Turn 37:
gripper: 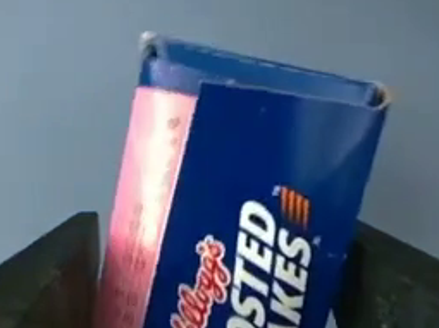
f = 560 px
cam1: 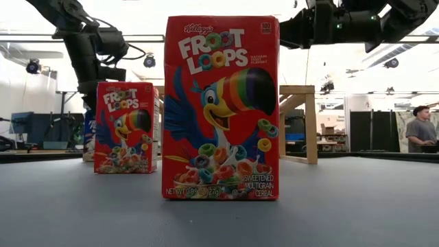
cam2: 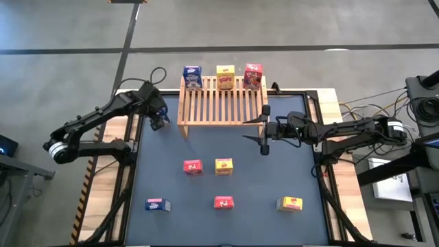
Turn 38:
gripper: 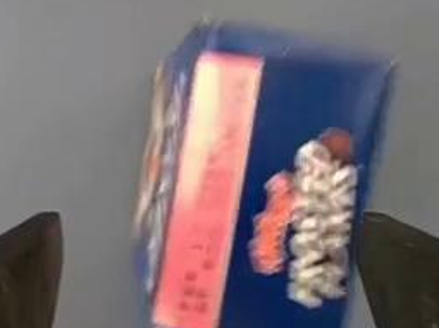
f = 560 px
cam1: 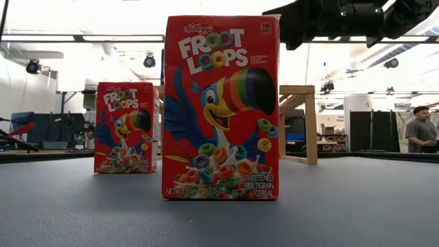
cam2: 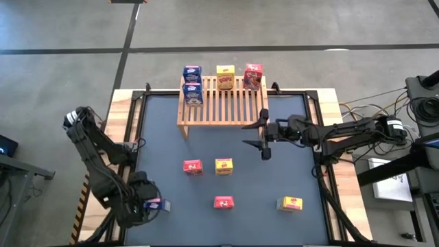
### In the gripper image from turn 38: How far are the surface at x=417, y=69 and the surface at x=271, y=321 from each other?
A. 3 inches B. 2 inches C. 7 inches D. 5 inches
C.

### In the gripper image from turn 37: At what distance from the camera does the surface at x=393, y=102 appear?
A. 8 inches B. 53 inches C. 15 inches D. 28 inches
A.

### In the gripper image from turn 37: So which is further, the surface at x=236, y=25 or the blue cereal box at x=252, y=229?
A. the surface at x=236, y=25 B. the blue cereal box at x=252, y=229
A.

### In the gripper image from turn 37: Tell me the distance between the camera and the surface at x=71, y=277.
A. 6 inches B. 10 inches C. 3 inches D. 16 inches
C.

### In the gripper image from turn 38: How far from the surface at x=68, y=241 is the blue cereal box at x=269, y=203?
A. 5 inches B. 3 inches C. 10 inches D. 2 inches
A.

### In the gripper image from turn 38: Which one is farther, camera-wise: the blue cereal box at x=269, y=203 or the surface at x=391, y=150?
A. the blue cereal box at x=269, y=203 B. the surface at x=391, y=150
B.

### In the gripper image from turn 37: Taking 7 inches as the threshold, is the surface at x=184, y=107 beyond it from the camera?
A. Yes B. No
B.

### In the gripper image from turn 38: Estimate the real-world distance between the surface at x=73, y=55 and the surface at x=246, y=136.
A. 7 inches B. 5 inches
B.

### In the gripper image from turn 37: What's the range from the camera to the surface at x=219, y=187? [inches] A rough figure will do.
3 inches

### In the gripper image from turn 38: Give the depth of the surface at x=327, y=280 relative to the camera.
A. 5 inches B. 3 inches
A.

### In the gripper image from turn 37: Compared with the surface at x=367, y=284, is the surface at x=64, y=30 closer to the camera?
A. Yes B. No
B.

